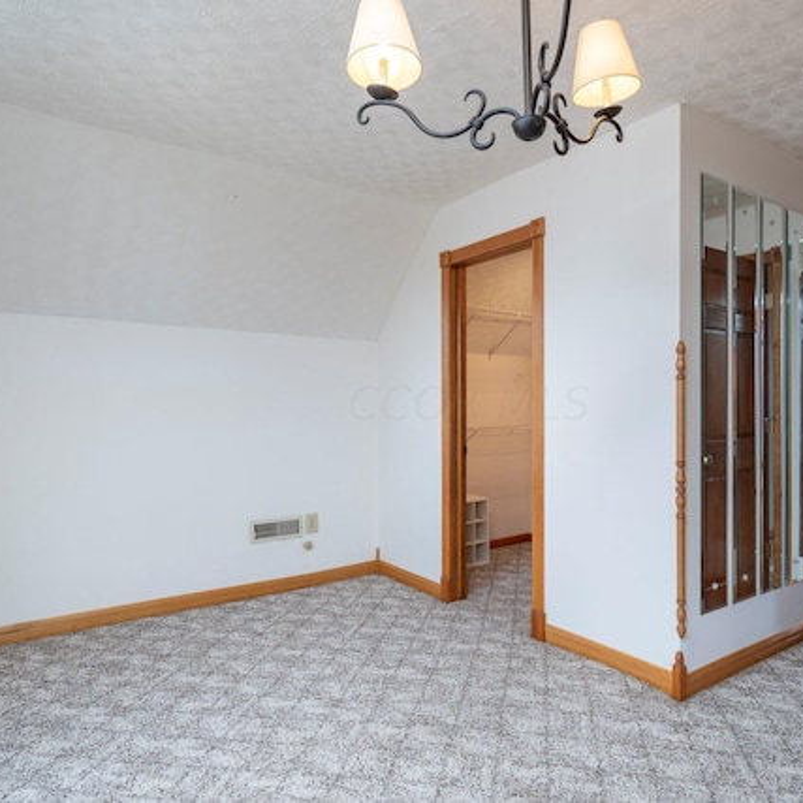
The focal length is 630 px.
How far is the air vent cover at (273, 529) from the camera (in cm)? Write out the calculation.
Edges: (251, 532), (302, 526)
True size ≈ 32.6 cm
Size in the image = √((302 − 251)² + (532 − 526)²) = 51 px
Depth = focal length × true size ÷ size in the image = 630 × 32.6 ÷ 51 = 402.7 cm
